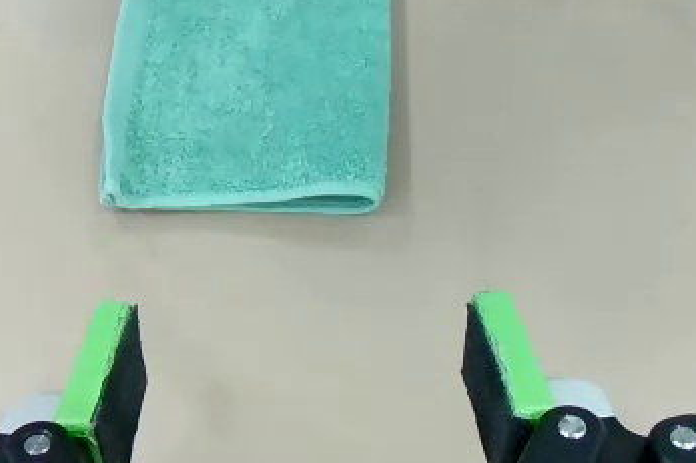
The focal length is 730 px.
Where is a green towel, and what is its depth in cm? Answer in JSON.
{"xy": [251, 61], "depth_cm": 44.0}
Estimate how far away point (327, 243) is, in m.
0.389
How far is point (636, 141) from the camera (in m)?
0.401
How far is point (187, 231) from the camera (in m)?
0.400
